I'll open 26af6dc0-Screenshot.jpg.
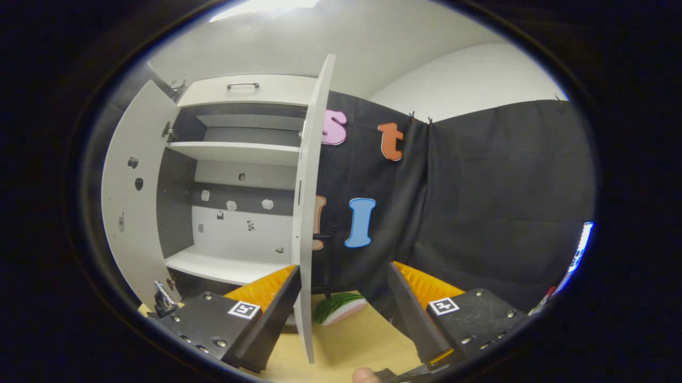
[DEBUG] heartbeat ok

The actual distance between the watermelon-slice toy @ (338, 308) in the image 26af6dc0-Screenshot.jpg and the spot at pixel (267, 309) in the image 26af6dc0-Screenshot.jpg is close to 105 cm.
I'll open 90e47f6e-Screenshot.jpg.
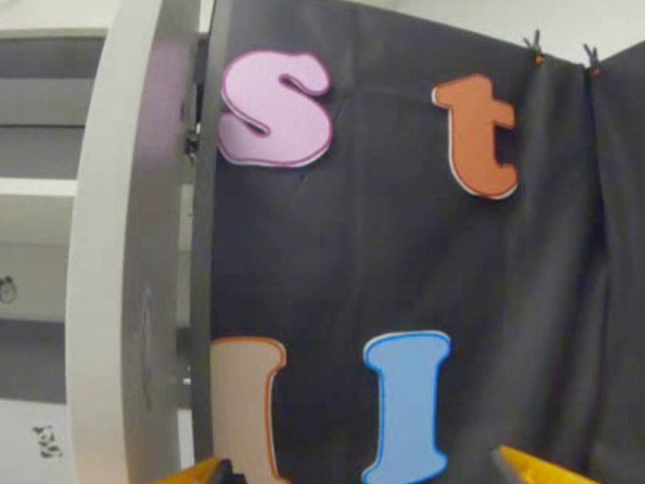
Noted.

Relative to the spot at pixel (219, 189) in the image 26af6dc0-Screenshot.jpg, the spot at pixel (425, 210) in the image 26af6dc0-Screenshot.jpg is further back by 35 cm.
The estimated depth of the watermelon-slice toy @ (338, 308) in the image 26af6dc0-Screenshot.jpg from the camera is 84 cm.
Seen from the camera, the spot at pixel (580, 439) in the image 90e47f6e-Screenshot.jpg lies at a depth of 81 cm.
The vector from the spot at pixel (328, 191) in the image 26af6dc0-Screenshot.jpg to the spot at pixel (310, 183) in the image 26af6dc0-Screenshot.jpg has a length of 64 cm.
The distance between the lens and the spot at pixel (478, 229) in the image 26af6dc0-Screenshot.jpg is 63 cm.
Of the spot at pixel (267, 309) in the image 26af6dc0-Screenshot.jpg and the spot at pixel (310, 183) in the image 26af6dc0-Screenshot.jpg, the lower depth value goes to the spot at pixel (267, 309) in the image 26af6dc0-Screenshot.jpg.
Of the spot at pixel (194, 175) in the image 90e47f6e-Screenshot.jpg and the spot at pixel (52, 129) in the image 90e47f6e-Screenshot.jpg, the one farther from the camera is the spot at pixel (52, 129) in the image 90e47f6e-Screenshot.jpg.
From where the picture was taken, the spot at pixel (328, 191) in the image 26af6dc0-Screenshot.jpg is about 83 cm away.
